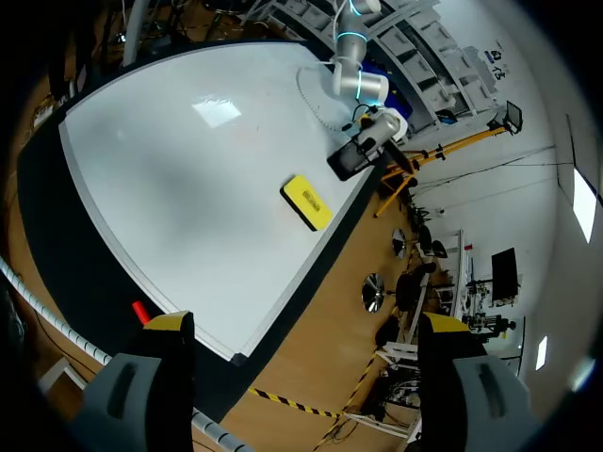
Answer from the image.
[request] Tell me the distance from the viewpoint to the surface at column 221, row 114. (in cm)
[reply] 31.5 cm
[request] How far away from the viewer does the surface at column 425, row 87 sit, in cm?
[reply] 127.0 cm
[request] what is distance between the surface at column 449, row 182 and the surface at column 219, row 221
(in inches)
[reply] 111.6 in
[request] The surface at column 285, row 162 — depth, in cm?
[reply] 38.6 cm
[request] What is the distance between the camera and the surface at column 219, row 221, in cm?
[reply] 28.5 cm
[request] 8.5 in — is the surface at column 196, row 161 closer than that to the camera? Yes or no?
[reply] No
